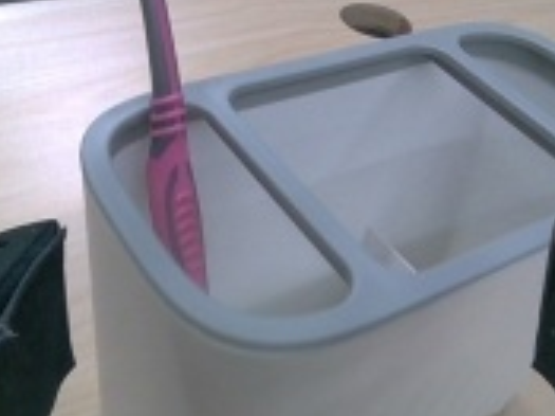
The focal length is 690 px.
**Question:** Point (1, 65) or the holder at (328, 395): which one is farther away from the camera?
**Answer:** Point (1, 65)

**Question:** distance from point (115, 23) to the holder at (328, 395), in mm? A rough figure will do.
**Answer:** 330mm

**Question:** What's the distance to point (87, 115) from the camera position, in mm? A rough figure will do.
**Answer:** 337mm

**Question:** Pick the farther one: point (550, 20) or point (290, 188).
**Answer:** Point (550, 20)

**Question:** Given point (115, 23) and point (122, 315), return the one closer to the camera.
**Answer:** Point (122, 315)

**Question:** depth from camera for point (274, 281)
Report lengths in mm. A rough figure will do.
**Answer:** 215mm

